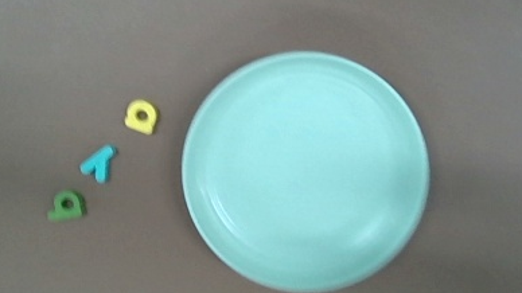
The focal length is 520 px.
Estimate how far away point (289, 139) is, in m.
0.439
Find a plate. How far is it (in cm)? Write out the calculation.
Location: (307, 153)
Edge pixels: (182, 172), (428, 172)
Apparent size = 428 - 182 = 246 px
True size ≈ 19.9 cm
Depth = focal length · true size / apparent size = 520 · 19.9 / 246 = 42.1 cm
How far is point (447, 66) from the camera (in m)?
0.425
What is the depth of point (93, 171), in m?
0.461
